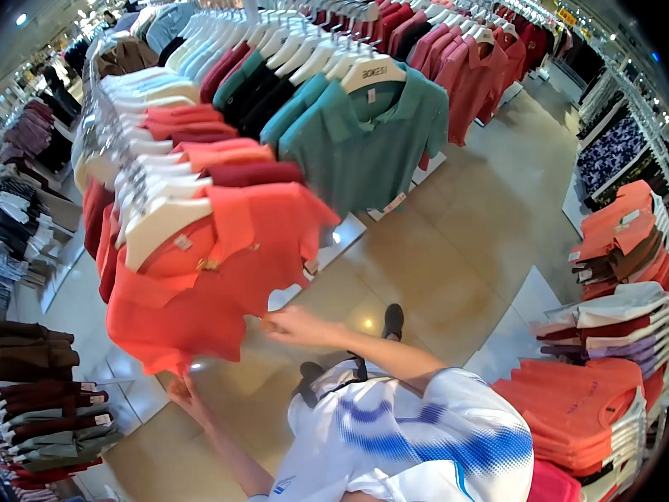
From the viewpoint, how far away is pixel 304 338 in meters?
0.450

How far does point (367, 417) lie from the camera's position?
1.057 ft

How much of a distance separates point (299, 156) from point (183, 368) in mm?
466

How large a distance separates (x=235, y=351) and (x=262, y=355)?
648mm

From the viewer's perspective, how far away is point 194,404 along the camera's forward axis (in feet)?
1.263

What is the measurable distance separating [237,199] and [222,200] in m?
0.022

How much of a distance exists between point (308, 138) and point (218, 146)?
15.0cm

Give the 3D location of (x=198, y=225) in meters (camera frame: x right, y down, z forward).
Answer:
(-0.189, -0.036, 0.321)

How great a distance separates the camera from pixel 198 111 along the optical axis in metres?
0.413

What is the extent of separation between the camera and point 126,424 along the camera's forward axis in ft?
3.813

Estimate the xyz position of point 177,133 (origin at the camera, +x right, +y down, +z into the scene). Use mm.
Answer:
(-279, -216, 367)

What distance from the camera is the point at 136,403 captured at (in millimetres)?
1216

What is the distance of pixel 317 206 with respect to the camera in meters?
0.439

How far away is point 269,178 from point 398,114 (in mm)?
301

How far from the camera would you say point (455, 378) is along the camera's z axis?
31.0 cm

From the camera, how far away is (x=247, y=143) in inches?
15.10

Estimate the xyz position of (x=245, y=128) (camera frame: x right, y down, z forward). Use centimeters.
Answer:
(-15.8, -22.3, 40.9)

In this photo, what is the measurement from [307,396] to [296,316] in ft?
0.775
